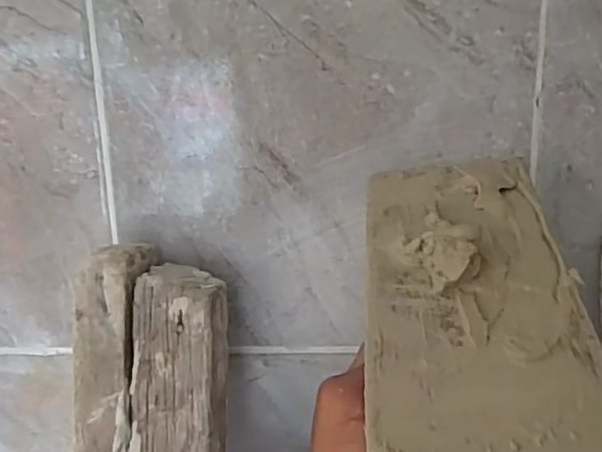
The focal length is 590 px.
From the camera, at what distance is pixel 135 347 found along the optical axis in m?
0.319

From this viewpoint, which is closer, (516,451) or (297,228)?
(516,451)

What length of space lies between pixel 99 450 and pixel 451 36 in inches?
11.71

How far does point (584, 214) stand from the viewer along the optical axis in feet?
1.182

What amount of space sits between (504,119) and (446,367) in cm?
17.5

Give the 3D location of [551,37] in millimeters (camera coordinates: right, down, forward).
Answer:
(136, -103, 336)

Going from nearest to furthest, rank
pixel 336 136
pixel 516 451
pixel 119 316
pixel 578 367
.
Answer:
pixel 516 451 → pixel 578 367 → pixel 119 316 → pixel 336 136

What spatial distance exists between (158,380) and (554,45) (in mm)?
282

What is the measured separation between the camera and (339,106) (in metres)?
0.344

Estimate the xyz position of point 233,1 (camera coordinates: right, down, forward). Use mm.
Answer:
(-38, -125, 328)

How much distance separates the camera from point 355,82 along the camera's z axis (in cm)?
34.0

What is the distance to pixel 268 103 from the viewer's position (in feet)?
1.127

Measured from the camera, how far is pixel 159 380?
1.036 feet

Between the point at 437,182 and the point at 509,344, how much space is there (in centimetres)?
11.5

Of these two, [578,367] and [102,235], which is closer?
[578,367]

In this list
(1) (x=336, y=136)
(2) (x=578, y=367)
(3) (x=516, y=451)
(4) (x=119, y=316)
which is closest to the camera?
(3) (x=516, y=451)

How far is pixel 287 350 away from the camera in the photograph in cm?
38.4

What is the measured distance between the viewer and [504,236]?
27.8 cm

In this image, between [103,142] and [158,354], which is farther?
[103,142]

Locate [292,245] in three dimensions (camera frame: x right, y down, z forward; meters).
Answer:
(-0.006, 0.012, 0.364)

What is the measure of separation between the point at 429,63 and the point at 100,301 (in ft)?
0.738

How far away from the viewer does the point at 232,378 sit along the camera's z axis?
1.269 ft

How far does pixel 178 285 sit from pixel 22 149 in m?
0.134
